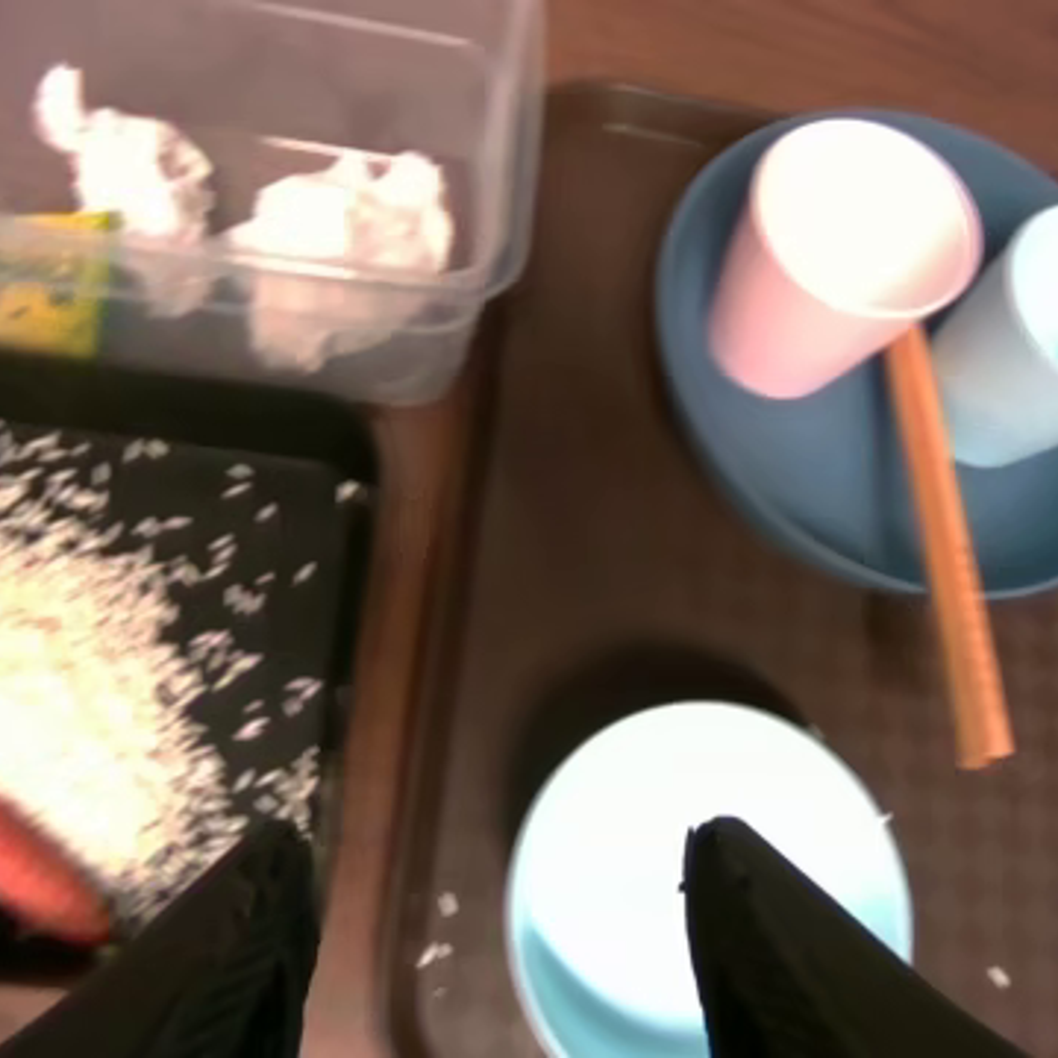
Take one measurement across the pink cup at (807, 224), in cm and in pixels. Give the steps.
Actual span ~ 7.3 cm
Opposite edges: (762, 157), (888, 342)
Span in pixels = sqrt((888 - 762)**2 + (342 - 157)**2) = 224 px
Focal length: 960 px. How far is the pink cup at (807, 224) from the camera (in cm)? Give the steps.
Depth = focal length * actual span / span in pixels = 960 * 7.3 / 224 = 31.3 cm
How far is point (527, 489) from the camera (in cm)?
35.9
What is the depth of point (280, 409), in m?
0.328
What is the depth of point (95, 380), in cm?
32.2
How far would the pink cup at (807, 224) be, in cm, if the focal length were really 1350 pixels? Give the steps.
Depth = focal length * actual span / span in pixels = 1350 * 7.3 / 224 = 44.0 cm
